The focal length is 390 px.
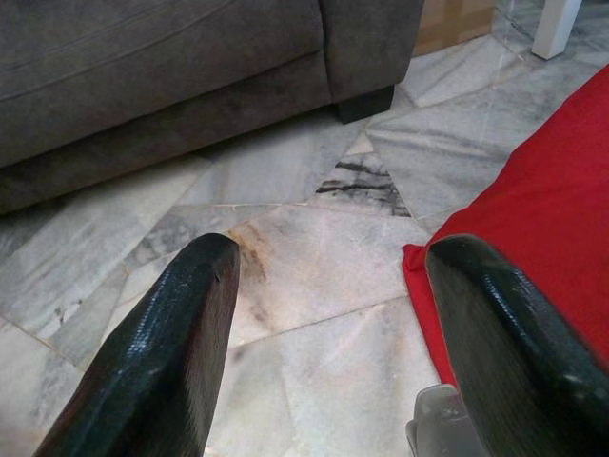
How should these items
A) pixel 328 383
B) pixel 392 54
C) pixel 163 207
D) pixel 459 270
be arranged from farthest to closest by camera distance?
pixel 163 207
pixel 392 54
pixel 328 383
pixel 459 270

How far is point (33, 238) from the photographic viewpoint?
92.5 centimetres

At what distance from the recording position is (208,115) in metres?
0.792

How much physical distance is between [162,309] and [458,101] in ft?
3.147

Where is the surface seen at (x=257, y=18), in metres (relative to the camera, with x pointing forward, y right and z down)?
(0.638, -0.082, -0.353)

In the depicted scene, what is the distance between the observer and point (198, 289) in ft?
0.229

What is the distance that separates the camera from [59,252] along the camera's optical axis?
0.883m

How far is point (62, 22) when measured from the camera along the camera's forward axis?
60.6 centimetres

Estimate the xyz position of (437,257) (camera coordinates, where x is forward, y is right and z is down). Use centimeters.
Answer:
(9.6, 3.3, 0.7)

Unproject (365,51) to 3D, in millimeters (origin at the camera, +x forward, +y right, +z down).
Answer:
(761, 117, -354)

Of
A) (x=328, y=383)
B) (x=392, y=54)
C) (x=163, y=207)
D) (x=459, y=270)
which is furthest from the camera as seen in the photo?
(x=163, y=207)

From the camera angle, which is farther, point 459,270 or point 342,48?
point 342,48

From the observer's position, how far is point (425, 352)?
0.591 m

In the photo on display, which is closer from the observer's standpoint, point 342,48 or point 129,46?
point 129,46

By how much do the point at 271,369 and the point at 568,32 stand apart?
96.0cm

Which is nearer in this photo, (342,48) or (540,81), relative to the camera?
(342,48)

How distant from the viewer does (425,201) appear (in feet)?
2.465

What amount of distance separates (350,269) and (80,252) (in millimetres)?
615

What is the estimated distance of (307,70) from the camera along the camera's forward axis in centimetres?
76.8

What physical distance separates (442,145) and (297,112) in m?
0.320

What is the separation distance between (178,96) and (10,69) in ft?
0.850

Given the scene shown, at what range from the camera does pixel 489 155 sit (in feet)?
2.567

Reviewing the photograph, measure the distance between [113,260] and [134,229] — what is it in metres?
0.081
